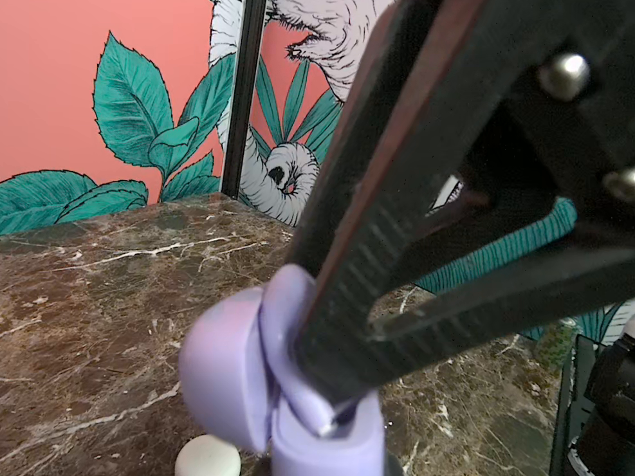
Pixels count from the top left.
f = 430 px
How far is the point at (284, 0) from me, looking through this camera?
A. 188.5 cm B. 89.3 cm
B. 89.3 cm
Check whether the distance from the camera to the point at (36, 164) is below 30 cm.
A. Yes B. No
B. No
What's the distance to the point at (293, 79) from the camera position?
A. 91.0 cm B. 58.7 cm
A. 91.0 cm
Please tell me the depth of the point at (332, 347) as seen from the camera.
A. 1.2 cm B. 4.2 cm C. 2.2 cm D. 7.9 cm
D. 7.9 cm
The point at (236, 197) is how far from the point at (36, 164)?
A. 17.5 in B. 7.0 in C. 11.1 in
A. 17.5 in
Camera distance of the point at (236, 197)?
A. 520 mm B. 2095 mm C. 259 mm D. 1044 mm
D. 1044 mm
